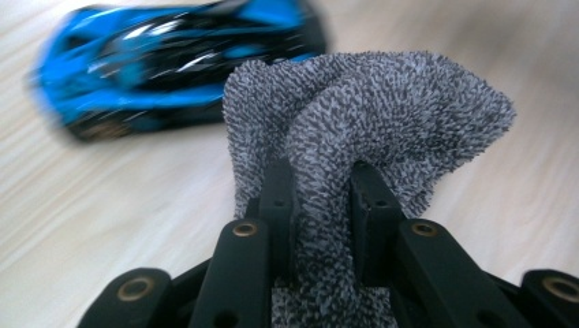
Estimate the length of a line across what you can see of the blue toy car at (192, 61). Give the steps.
Actual size ≈ 14.5 cm
Opposite edges: (36, 79), (325, 47)
Size in pixels = √((325 - 36)² + (79 - 47)²) = 291 px
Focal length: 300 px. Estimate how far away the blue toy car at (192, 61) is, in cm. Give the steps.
Depth = focal length · actual size / size in pixels = 300 · 14.5 / 291 = 14.9 cm
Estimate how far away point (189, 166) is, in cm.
16.1
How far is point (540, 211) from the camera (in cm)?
18.2
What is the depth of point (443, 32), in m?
0.215
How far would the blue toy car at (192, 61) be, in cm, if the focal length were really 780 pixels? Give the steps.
Depth = focal length · actual size / size in pixels = 780 · 14.5 / 291 = 38.9 cm
